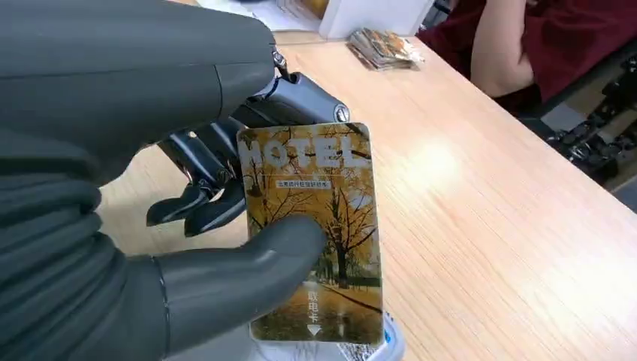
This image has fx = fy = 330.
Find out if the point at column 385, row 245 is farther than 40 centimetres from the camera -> No.
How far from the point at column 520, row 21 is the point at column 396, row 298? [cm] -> I get 58.4 centimetres.
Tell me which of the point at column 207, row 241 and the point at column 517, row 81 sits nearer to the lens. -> The closer one is the point at column 207, row 241.
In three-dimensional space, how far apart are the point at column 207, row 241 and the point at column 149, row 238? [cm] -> My estimate is 2.9 centimetres.
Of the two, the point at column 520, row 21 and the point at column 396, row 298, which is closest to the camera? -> Closer: the point at column 396, row 298
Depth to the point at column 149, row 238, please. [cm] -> 16.5 centimetres or so.
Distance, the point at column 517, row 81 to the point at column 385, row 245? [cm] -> It's about 53.1 centimetres.
